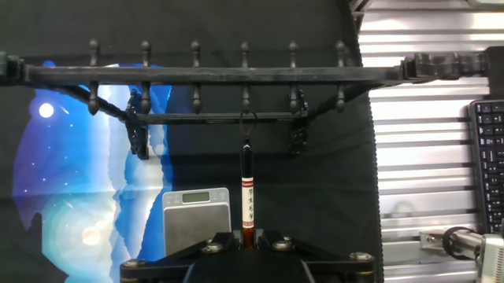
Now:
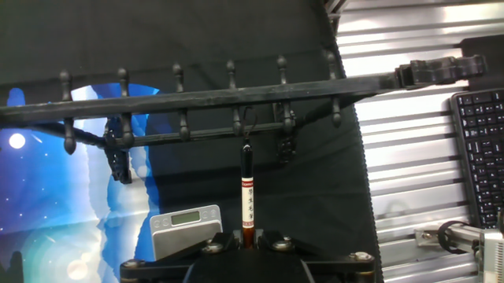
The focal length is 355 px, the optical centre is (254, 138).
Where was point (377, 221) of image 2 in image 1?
[383, 220]
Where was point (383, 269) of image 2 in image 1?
[385, 267]
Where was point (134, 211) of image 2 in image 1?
[148, 186]
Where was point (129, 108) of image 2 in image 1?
[149, 77]
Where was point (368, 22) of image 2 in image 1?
[392, 23]
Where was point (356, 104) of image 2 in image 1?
[372, 103]
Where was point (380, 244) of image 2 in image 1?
[384, 243]
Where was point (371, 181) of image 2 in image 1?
[380, 180]
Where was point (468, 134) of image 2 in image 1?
[483, 142]
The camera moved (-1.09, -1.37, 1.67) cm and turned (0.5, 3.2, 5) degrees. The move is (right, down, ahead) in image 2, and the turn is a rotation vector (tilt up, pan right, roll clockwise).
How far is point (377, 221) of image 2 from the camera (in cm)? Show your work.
Same point in image 1: (383, 220)
Lens distortion: small
With the camera's turn undone = (383, 220) rotated by (-0.5, -3.2, -5) degrees = (368, 211)
Shift in y = 211 - 221 = -10 px
Pixels from centre = 211 - 138 = 73 px
Depth = (focal length · move down - pixels from centre · move ahead) / shift = (355 · (-1.37) - 73 · 1.67) / (-10) = (-486.35 - 121.91) / (-10) = -608.26 / (-10) = 60.8 cm
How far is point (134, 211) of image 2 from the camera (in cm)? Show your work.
Same point in image 1: (148, 186)
Lens distortion: small
With the camera's turn undone = (148, 186) rotated by (-0.5, -3.2, -5) degrees = (131, 200)
Shift in y = 200 - 211 = -11 px
Pixels from centre = 200 - 138 = 62 px
Depth = (focal length · move down - pixels from centre · move ahead) / shift = (355 · (-1.37) - 62 · 1.67) / (-11) = (-486.35 - 103.54) / (-11) = -589.89 / (-11) = 53.6 cm
